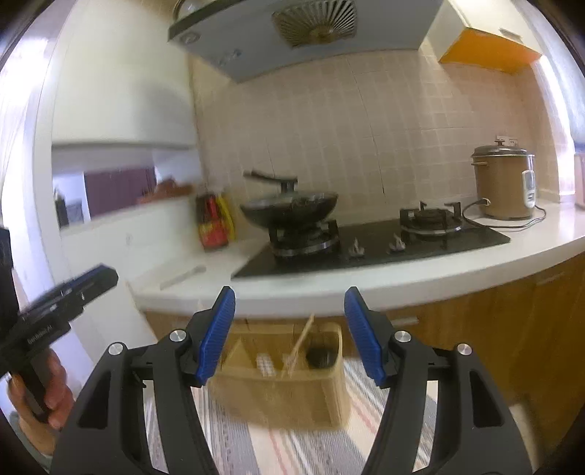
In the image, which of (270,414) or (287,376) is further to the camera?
(270,414)

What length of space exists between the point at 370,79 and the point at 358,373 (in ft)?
3.368

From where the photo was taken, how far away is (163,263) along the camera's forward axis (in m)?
0.722

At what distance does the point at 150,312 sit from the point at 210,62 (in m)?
0.913

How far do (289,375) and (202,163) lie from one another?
106.7 centimetres

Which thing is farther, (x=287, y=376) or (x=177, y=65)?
(x=177, y=65)

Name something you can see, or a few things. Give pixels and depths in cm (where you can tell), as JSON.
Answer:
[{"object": "holder", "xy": [281, 387], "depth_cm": 19.0}, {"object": "cloth", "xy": [292, 449]}]

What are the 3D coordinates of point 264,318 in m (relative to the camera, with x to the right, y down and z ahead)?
(-0.056, 0.169, 0.451)

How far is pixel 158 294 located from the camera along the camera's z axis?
53.1 centimetres

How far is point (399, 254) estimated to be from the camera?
0.467m

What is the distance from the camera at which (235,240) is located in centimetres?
103.3

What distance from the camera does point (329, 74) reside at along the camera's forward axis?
780 millimetres

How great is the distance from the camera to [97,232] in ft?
1.534

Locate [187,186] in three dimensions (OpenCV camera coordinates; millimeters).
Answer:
(-501, -250, 992)

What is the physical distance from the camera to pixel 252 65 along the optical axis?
75.8 centimetres

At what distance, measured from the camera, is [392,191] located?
861mm

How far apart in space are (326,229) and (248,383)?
576mm

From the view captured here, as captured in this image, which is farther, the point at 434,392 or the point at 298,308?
the point at 298,308
